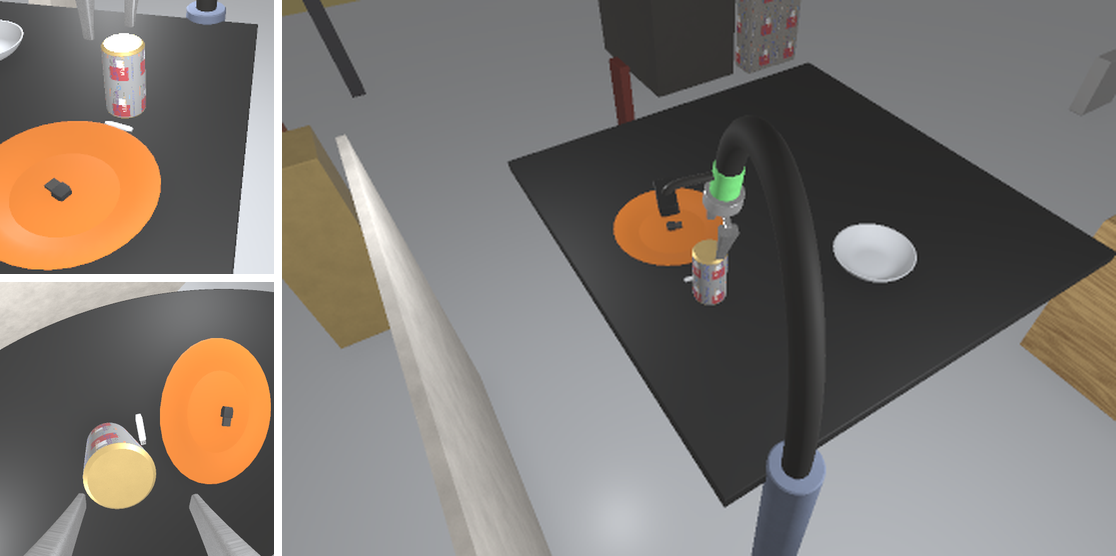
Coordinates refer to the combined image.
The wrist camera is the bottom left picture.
What is the depth value of the can at (116, 468)?
A: 25.3cm B: 14.9cm
B
What is the depth value of the surface at (143, 531)?
A: 30.6cm B: 52.9cm
A
What is the depth value of the plug at (140, 429)?
A: 27.2cm B: 17.7cm C: 11.5cm
A
What is the depth value of the plate at (201, 404)?
A: 29.3cm B: 50.2cm
A
What is the depth value of the surface at (12, 330)?
A: 37.0cm B: 63.5cm
B
What is the depth value of the surface at (166, 375)?
A: 57.7cm B: 39.9cm C: 27.6cm
C
